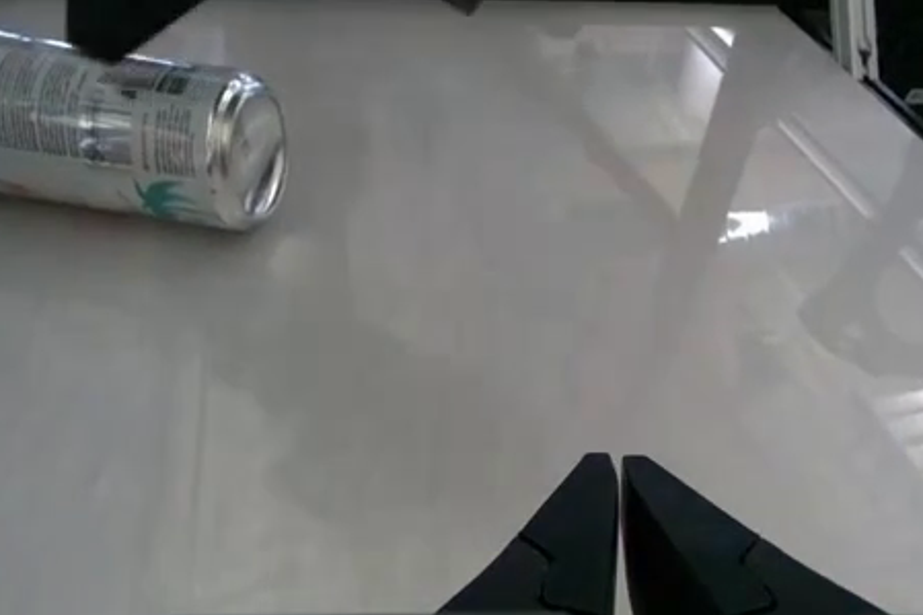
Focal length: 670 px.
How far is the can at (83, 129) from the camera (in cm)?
23.7
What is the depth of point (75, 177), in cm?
23.4
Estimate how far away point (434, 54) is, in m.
0.381
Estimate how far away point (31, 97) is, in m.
0.223
